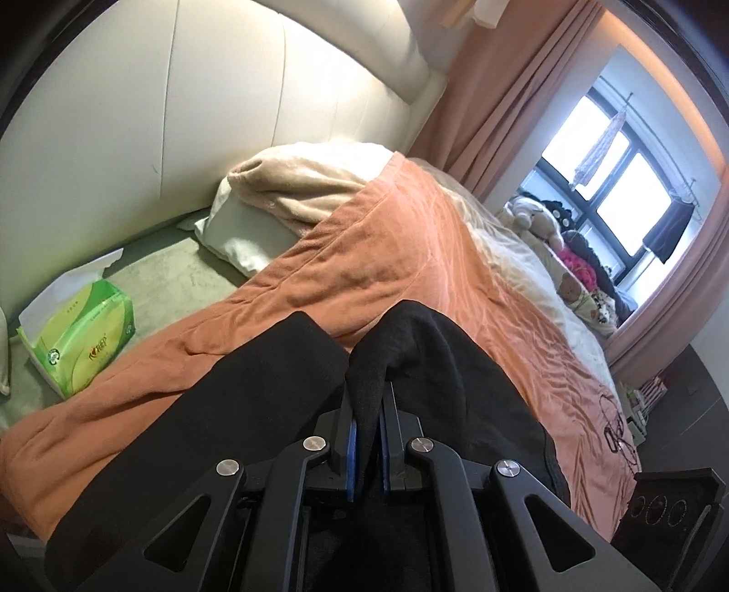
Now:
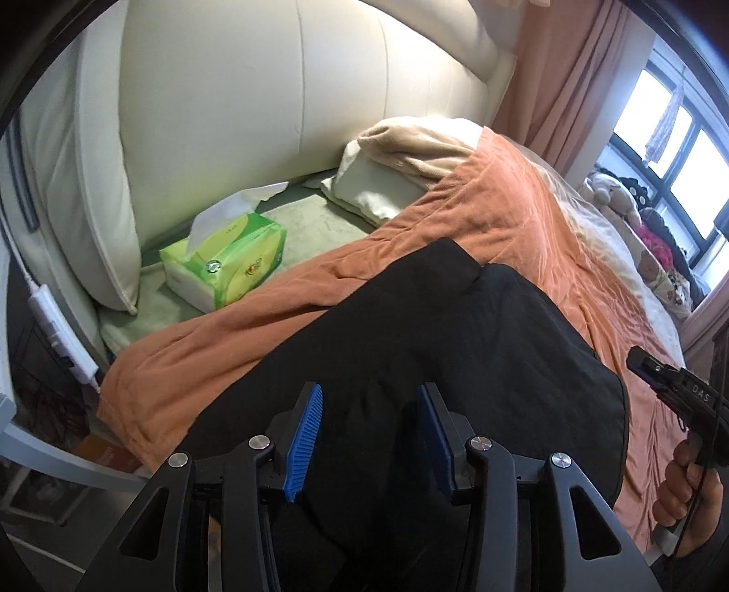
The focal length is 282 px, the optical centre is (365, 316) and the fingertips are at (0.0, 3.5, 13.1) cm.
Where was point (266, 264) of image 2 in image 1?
[114, 341]
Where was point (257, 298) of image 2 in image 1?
[101, 388]
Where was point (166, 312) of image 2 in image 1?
[32, 392]
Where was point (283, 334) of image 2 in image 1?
[133, 427]
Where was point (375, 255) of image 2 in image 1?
[231, 323]
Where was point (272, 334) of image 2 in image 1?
[120, 429]
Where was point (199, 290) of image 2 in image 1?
[49, 377]
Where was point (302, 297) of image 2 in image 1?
[145, 384]
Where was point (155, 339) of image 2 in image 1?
[24, 427]
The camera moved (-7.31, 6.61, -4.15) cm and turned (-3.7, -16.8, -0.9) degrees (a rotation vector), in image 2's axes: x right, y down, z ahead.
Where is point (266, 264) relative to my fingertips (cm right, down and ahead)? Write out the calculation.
Match in image 1: (114, 341)
Lens distortion: too large to triangulate
Depth by eye ~ 30.7 cm
Right of the camera ~ -11.3 cm
Down from the camera ~ -5.9 cm
From the fingertips = (right, down, depth) - fingertips = (-11.3, -5.9, 30.7) - (0.0, 3.5, 13.1) = (-11.3, -9.4, 17.6) cm
Would the fingertips close on that exact spot? no
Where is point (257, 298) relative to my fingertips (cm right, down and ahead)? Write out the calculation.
Match in image 1: (101, 388)
Lens distortion: too large to triangulate
Depth by eye ~ 27.3 cm
Right of the camera ~ -11.0 cm
Down from the camera ~ -1.8 cm
From the fingertips = (right, down, depth) - fingertips = (-11.0, -1.8, 27.3) - (0.0, 3.5, 13.1) = (-11.0, -5.3, 14.2) cm
Would the fingertips close on that exact spot? no
